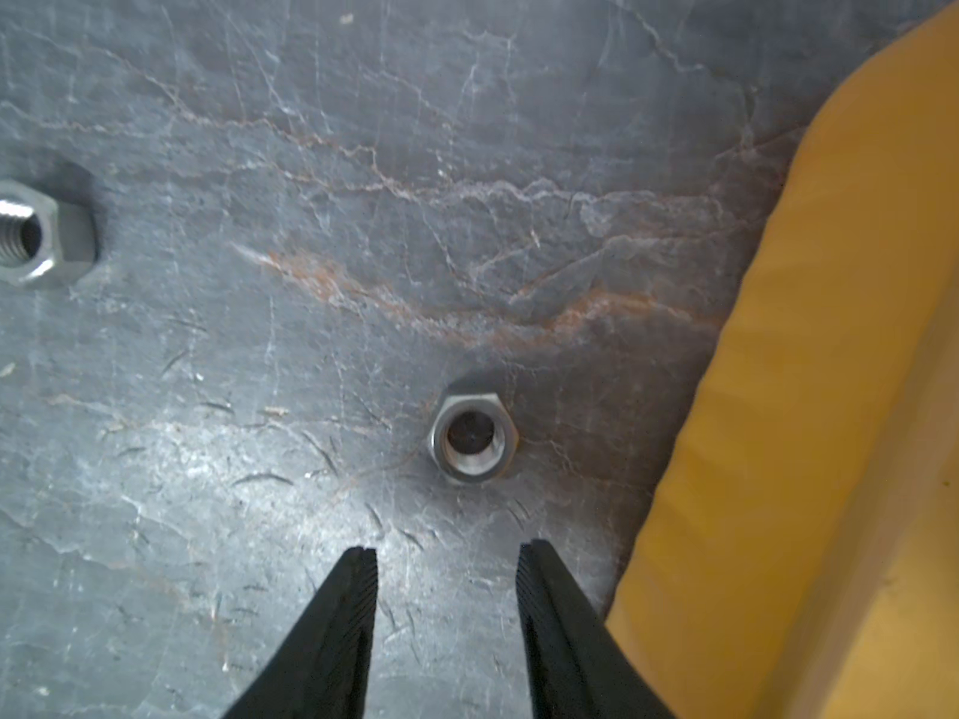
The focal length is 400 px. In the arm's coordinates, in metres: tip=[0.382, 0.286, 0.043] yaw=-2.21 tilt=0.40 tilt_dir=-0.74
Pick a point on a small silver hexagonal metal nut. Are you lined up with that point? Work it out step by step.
Small silver hexagonal metal nut: pixel (475, 438)
Spot straight below the gripper: (446, 520)
Gap right in the picture ~ 0.009 m
Gap up in the picture ~ 0.025 m
Picture right, in the arm's axes = (cos(yaw), sin(yaw)) = (cos(-2.21), sin(-2.21)) = (-0.597, -0.803)
Picture up, in the arm's axes = (-sin(yaw), cos(yaw)) = (0.803, -0.597)
Move = gap right * picture right + gap up * picture up = 0.009 * (-0.597, -0.803) + 0.025 * (0.803, -0.597) = (0.015, -0.022) m
Goal = tip + move = (0.382, 0.286) + (0.015, -0.022) = (0.397, 0.264) m
Length of the move = sqrt(0.015**2 + (-0.022)**2) = 0.027 m
Lined up (within 0.02 m)? 0.027 >= 0.02, so no
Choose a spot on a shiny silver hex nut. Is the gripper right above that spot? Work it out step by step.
Shiny silver hex nut: pixel (27, 235)
Spot straight below the gripper: (446, 520)
Gap right in the picture ~ -0.117 m
Gap up in the picture ~ 0.079 m
Picture right, in the arm's axes = (cos(yaw), sin(yaw)) = (cos(-2.21), sin(-2.21)) = (-0.597, -0.803)
Picture up, in the arm's axes = (-sin(yaw), cos(yaw)) = (0.803, -0.597)
Move = gap right * picture right + gap up * picture up = -0.117 * (-0.597, -0.803) + 0.079 * (0.803, -0.597) = (0.133, 0.047) m
Goal = tip + move = (0.382, 0.286) + (0.133, 0.047) = (0.515, 0.333) m
Length of the move = sqrt(0.133**2 + 0.047**2) = 0.141 m
Lined up (within 0.02 m)? 0.141 >= 0.02, so no
